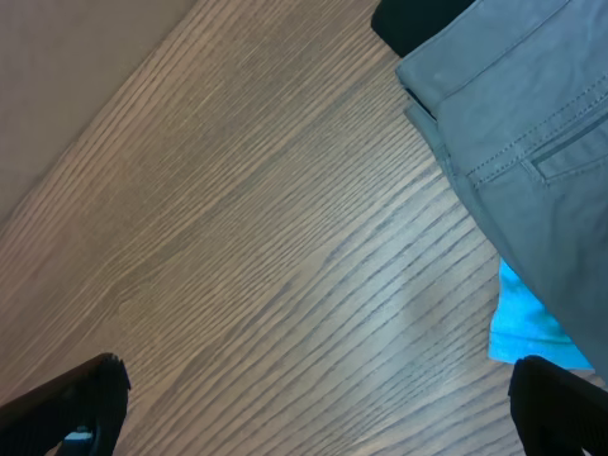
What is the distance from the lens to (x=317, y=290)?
0.306 meters

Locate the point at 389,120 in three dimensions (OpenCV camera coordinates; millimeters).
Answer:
(62, -77, 294)

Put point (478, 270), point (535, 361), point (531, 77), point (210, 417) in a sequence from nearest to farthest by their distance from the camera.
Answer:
point (535, 361) < point (531, 77) < point (478, 270) < point (210, 417)

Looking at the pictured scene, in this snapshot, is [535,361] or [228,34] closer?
[535,361]

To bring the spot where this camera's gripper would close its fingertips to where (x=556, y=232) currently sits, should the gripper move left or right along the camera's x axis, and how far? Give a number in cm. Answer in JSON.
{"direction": "right", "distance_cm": 13.8}

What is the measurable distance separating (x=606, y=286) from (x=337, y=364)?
174 millimetres

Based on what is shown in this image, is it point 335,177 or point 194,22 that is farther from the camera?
point 194,22

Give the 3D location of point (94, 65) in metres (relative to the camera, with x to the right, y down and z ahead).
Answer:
(-0.187, -0.145, 0.370)

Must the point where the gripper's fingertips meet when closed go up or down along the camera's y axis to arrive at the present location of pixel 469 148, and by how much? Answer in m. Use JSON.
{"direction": "up", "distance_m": 0.082}

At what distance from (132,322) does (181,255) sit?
0.081 meters

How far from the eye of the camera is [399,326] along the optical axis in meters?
0.280

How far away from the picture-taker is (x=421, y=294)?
275mm

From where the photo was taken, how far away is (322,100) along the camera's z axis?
0.317 m

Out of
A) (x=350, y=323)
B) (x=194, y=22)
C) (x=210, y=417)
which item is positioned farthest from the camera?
(x=194, y=22)

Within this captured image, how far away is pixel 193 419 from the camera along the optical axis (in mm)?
342

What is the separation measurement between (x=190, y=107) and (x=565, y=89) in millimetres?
288

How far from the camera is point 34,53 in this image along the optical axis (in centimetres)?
33.2

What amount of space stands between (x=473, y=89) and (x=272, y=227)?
6.78 inches

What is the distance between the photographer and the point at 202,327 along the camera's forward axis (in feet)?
1.133

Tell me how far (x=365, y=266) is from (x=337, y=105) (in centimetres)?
12.3

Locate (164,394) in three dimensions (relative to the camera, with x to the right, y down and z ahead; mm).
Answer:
(-120, 143, 356)

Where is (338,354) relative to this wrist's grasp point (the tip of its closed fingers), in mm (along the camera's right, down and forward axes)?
(22, 56, 201)

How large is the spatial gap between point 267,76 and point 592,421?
1.061 feet

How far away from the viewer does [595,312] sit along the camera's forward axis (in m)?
0.211

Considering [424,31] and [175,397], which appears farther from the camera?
[175,397]

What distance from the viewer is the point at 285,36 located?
13.18 inches

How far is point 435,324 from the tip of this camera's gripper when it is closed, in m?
0.197
